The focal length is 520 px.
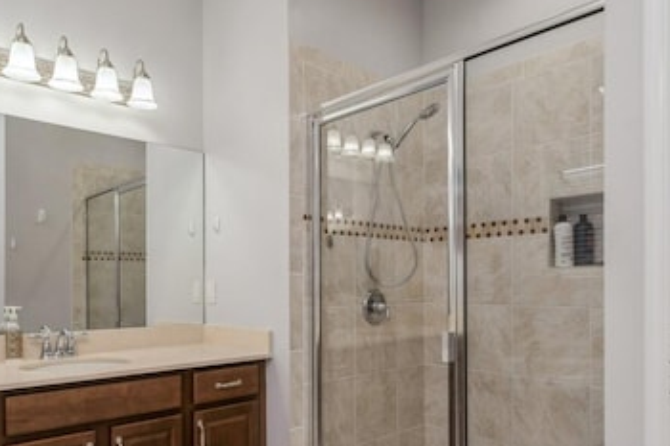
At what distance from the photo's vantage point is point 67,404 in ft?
5.35

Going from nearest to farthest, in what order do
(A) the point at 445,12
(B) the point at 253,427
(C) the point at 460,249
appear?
(C) the point at 460,249
(B) the point at 253,427
(A) the point at 445,12

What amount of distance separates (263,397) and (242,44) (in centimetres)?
169

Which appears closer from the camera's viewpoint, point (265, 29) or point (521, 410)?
point (521, 410)

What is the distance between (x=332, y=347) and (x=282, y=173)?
82cm

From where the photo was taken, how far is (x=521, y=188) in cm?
220

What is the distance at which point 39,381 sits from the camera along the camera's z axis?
157 centimetres

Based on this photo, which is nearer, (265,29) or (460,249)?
(460,249)

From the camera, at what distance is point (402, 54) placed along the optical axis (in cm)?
306

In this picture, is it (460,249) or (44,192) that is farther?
(44,192)

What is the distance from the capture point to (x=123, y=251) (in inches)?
95.5

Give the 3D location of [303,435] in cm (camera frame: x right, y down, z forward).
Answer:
(-15, 96, 223)

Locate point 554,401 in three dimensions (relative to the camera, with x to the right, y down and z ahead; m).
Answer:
(0.85, 0.71, 2.06)

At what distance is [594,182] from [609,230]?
50.8 inches

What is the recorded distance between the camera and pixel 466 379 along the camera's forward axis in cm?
184

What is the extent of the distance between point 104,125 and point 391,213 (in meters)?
1.41

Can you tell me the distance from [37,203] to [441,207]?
5.69ft

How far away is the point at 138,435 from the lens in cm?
181

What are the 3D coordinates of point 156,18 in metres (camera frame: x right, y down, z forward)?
(-0.91, -1.01, 2.64)

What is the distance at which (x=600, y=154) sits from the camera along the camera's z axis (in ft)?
6.76

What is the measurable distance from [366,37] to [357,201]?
932 millimetres

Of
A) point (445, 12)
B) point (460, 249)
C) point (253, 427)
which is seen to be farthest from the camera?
point (445, 12)

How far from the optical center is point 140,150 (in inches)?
99.3
